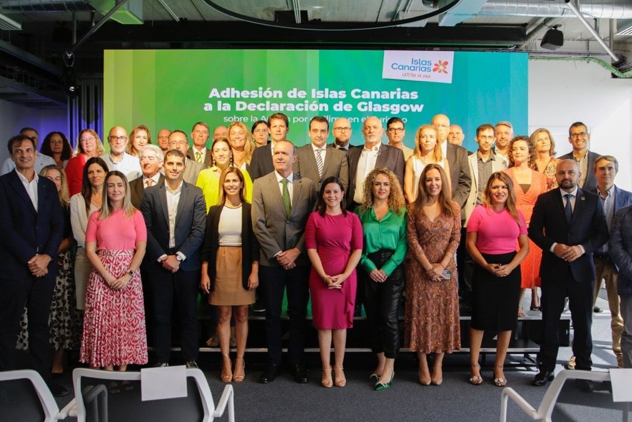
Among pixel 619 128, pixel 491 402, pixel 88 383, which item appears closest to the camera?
pixel 88 383

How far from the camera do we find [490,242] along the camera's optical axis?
4.16 metres

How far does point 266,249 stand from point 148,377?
96.6 inches

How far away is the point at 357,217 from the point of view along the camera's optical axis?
13.7 feet

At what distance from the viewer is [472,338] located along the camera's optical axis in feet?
14.1

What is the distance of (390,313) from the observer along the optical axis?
4150 mm

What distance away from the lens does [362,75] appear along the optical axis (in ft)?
23.9

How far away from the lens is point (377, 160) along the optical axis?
4993 mm

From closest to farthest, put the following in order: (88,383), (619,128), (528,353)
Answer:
(88,383) < (528,353) < (619,128)

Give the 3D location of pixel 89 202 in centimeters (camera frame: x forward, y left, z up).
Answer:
(442, 183, 7)

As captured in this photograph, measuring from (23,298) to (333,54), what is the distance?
491 cm

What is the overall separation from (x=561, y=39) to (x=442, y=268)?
5.15m

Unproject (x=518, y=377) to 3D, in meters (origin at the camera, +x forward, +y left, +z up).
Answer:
(4.45, -1.69, -1.39)

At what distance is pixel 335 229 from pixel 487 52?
14.9 ft

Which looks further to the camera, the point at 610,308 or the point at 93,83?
the point at 93,83

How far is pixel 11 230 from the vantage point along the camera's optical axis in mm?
3803

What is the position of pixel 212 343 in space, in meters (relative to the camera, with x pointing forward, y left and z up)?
(4.93, 0.94, -1.20)

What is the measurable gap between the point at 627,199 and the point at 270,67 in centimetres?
462

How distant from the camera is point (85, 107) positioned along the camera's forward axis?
33.6 feet

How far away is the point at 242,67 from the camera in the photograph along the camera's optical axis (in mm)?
7300

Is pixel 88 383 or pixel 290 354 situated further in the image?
pixel 290 354

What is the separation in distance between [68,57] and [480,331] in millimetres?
6871
